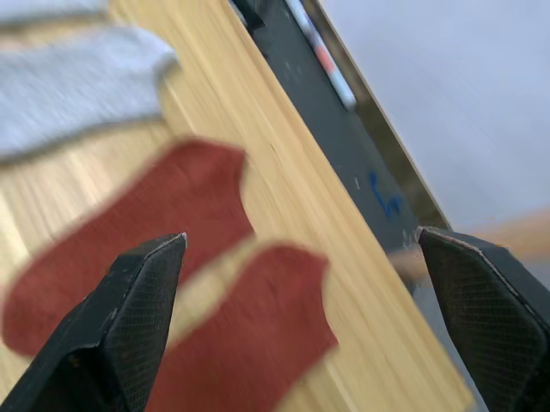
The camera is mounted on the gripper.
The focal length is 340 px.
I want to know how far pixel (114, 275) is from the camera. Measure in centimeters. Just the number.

7.1

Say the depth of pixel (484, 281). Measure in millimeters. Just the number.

72

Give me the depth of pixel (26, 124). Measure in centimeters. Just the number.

23.7

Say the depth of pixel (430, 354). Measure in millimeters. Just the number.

274

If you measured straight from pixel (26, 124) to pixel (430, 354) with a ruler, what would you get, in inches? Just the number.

14.1

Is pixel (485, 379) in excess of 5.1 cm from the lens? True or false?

True.

